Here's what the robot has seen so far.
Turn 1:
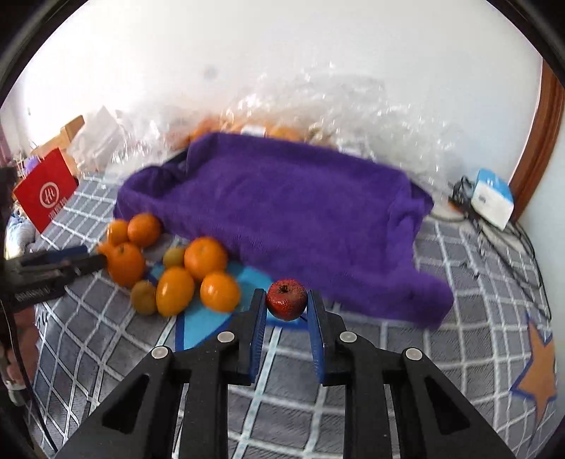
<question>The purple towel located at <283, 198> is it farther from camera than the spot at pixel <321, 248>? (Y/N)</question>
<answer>Y</answer>
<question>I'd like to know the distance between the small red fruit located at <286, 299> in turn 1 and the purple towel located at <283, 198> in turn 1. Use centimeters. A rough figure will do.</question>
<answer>Approximately 17 centimetres</answer>
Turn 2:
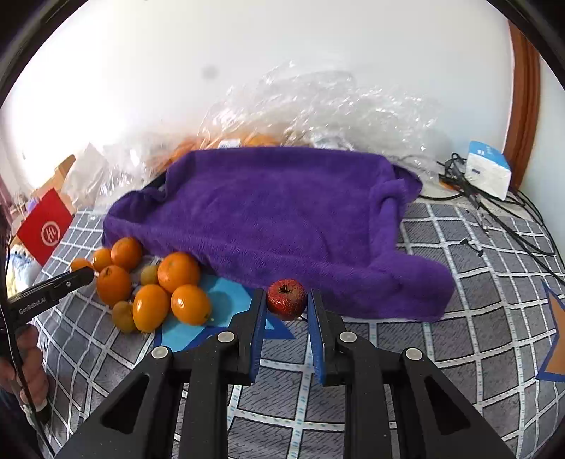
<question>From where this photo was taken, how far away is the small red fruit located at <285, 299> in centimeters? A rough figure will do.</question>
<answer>Approximately 11 centimetres</answer>
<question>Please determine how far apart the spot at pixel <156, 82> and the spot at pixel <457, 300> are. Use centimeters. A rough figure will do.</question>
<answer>Approximately 68 centimetres</answer>
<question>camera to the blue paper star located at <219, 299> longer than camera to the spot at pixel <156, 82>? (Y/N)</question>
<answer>N</answer>
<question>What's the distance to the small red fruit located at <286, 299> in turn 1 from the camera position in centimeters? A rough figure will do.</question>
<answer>Approximately 11 centimetres</answer>
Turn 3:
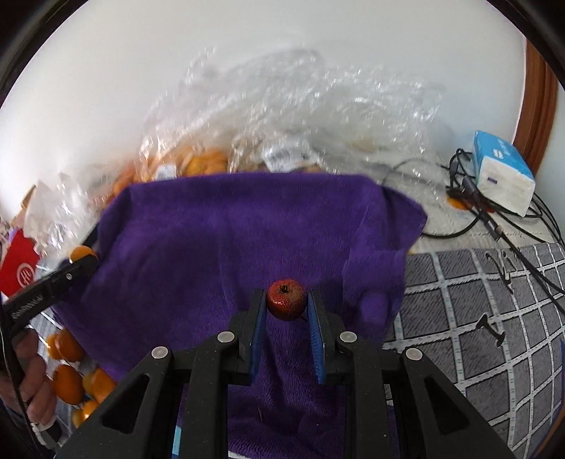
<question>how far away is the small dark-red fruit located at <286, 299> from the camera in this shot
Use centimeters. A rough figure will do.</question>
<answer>Approximately 11 centimetres</answer>
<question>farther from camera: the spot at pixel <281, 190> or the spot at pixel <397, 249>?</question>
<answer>The spot at pixel <281, 190></answer>
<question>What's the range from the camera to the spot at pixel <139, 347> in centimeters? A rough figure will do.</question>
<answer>Approximately 13 centimetres</answer>
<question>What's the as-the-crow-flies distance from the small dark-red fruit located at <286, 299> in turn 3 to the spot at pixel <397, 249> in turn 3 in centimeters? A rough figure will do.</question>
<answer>Approximately 10 centimetres</answer>
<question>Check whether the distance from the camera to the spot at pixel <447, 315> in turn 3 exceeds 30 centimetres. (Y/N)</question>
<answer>N</answer>
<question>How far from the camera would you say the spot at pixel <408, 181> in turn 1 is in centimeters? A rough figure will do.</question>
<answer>Approximately 25 centimetres</answer>
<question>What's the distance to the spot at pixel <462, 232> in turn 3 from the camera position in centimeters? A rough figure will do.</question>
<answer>Approximately 16 centimetres</answer>
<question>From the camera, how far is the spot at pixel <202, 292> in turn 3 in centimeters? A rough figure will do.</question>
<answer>Approximately 16 centimetres</answer>
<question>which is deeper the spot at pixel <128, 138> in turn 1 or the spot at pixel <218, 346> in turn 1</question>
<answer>The spot at pixel <128, 138> in turn 1</answer>
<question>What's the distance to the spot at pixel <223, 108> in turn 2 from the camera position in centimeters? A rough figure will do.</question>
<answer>Approximately 36 centimetres</answer>
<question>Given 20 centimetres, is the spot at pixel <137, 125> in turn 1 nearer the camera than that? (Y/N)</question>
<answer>N</answer>
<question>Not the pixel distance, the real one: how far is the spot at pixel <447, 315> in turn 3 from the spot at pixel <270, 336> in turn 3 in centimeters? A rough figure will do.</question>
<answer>Approximately 12 centimetres</answer>
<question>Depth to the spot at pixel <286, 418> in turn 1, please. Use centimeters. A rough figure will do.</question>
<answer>Approximately 11 centimetres</answer>
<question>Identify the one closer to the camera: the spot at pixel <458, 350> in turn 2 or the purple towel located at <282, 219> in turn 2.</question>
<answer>The spot at pixel <458, 350> in turn 2</answer>
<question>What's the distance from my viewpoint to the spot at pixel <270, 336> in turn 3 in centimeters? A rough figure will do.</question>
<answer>Approximately 13 centimetres</answer>
